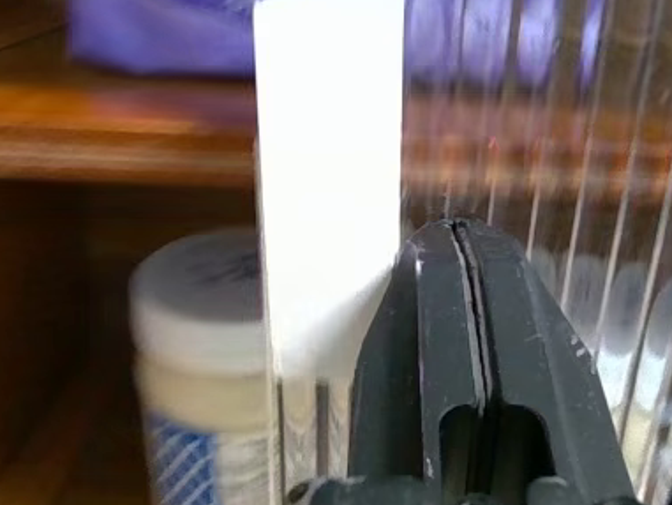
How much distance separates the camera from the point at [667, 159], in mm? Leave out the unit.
136

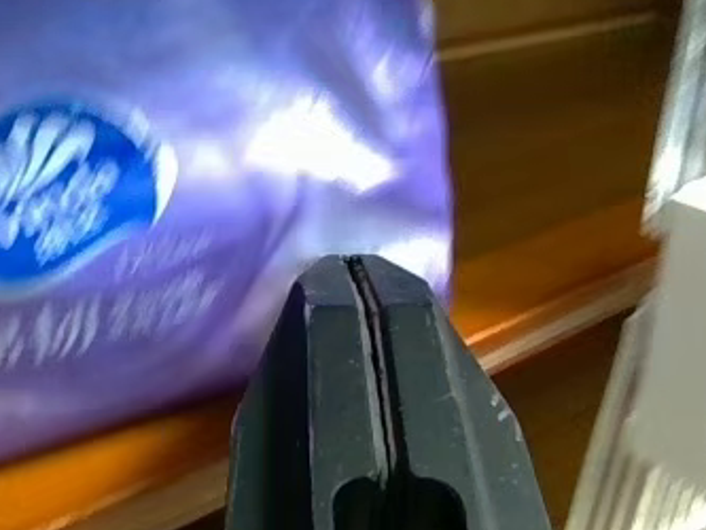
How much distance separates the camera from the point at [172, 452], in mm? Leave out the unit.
122

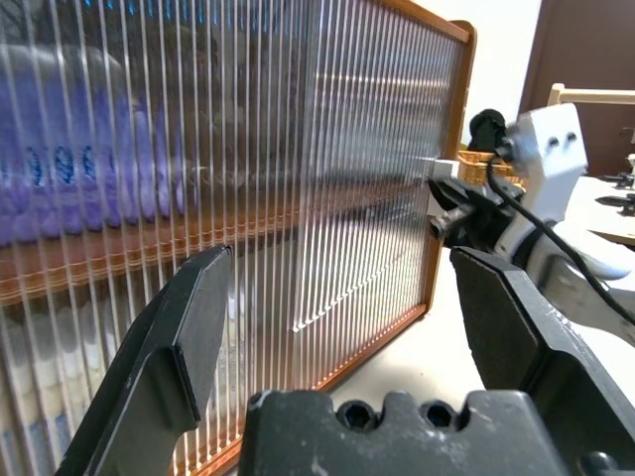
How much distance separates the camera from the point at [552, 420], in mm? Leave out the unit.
69

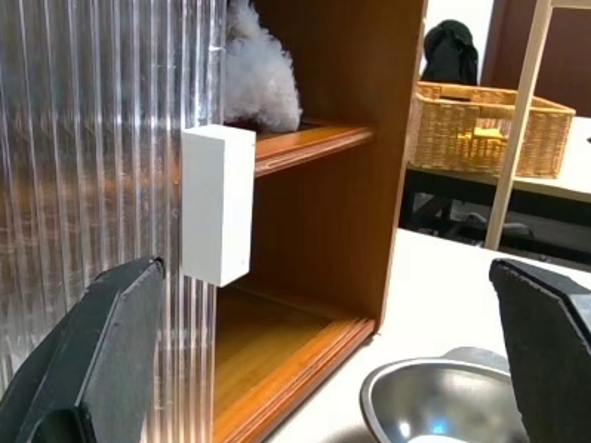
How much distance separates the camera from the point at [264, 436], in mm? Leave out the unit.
334

